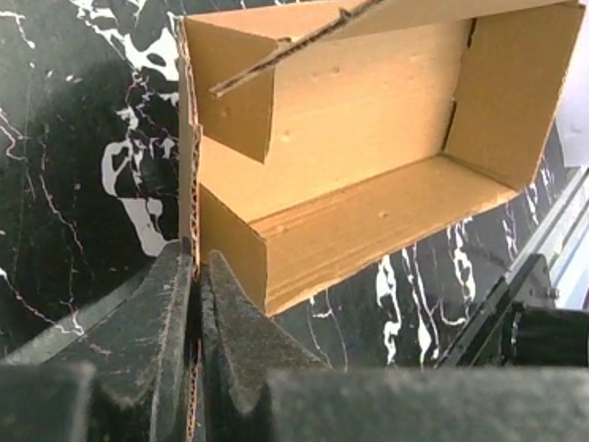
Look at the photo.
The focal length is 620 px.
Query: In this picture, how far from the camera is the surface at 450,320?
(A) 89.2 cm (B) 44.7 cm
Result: (B)
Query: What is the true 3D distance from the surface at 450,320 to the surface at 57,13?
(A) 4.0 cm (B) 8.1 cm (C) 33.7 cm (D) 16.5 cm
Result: (C)
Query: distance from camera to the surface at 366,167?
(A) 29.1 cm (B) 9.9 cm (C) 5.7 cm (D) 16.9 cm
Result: (A)
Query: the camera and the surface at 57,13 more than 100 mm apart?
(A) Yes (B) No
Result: (A)
